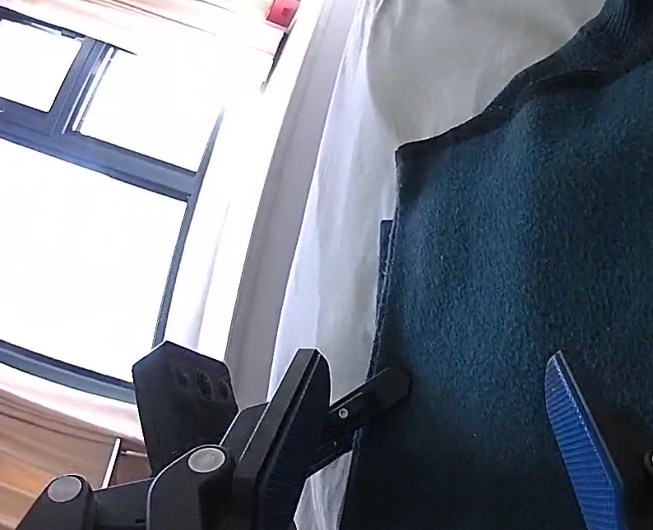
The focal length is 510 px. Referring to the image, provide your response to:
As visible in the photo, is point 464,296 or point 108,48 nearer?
point 464,296

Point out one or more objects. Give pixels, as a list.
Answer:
- window (36, 195)

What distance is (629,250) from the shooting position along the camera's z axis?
0.16 m

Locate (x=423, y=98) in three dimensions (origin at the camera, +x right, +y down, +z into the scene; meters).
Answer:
(0.071, -0.126, 0.366)

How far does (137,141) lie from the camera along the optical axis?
218.8 cm

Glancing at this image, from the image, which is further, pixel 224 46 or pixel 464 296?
pixel 224 46

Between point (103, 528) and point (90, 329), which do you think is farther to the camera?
point (90, 329)

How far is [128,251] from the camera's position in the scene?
2.15m

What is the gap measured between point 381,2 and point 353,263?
359 mm

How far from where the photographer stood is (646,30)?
0.17 meters

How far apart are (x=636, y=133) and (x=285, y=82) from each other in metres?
1.57

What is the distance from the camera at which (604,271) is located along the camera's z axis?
16.9 cm

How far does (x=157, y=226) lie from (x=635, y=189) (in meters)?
2.24

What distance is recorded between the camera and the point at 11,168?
1961mm

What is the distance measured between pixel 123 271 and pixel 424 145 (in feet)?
6.71

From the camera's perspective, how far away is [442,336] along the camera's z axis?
268 mm

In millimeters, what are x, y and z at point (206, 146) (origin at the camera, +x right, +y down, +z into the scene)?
(-569, -532, 2291)

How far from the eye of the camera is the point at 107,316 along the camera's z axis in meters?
2.08
